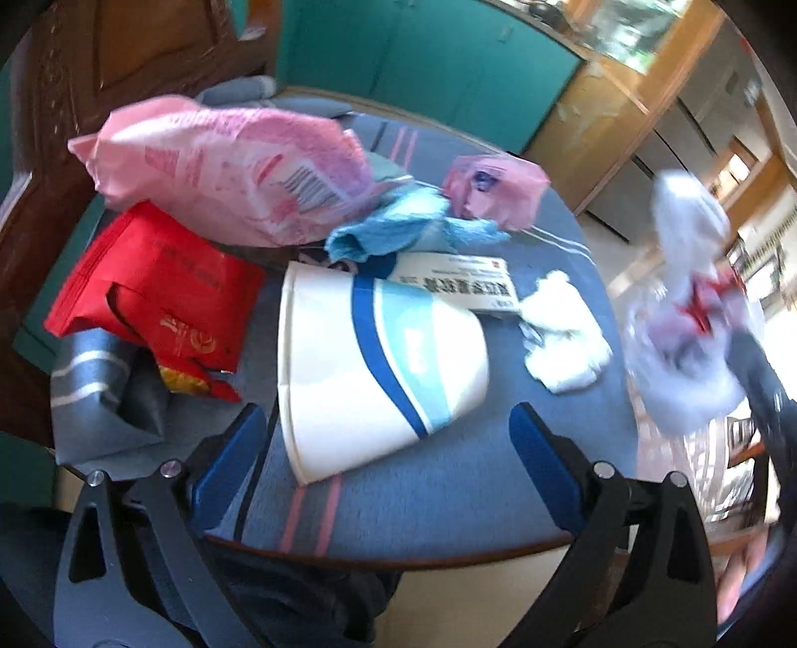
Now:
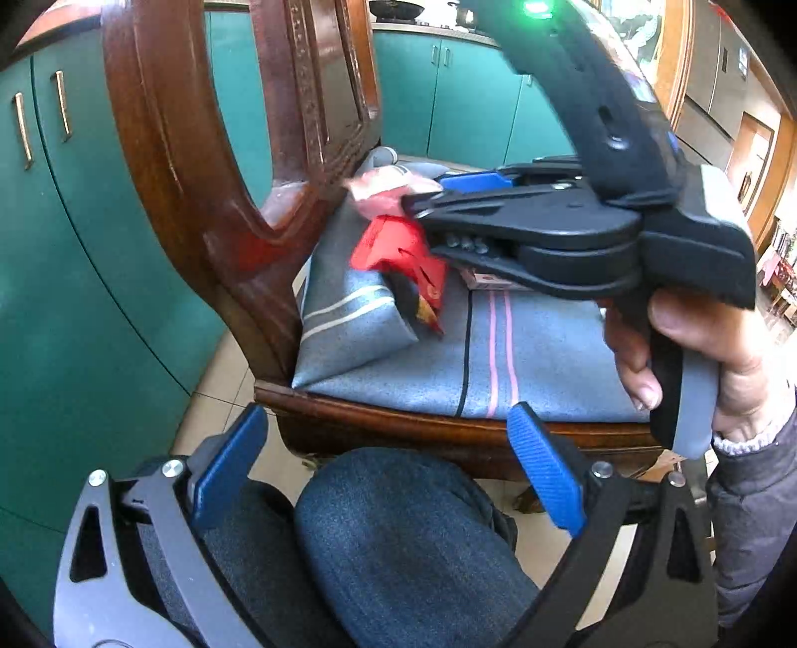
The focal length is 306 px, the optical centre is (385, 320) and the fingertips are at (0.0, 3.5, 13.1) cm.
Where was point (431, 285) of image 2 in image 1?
[197, 331]
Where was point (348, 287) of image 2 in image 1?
[76, 343]
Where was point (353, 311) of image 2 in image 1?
[72, 391]
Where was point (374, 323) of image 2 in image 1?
[89, 419]
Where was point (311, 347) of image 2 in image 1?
[54, 424]
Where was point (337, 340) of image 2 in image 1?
[67, 427]
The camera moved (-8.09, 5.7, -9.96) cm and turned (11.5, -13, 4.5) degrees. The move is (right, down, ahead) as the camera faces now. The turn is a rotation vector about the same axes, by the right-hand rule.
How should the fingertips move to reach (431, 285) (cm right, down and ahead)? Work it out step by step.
Same point in image 1: (197, 331)
Lens distortion: too large to triangulate
Estimated depth ≈ 20.8 cm
Right of the camera = (x - centre x) · depth / focal length = (431 - 385) · 20.8 / 306 = 3.1 cm
Down from the camera = (y - centre y) · depth / focal length = (285 - 320) · 20.8 / 306 = -2.4 cm
Offset = (right, down, depth) - fingertips = (3.1, -2.4, 20.8) - (0.0, 3.5, 13.1) = (3.1, -5.9, 7.7) cm
Would closing now pinch that exact spot? no
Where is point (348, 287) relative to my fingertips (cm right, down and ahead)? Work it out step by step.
Same point in image 1: (76, 343)
Lens distortion: too large to triangulate
Estimated depth ≈ 19.6 cm
Right of the camera = (x - centre x) · depth / focal length = (348 - 385) · 19.6 / 306 = -2.4 cm
Down from the camera = (y - centre y) · depth / focal length = (287 - 320) · 19.6 / 306 = -2.1 cm
Offset = (right, down, depth) - fingertips = (-2.4, -2.1, 19.6) - (0.0, 3.5, 13.1) = (-2.4, -5.6, 6.5) cm
Would closing now pinch that exact spot? no
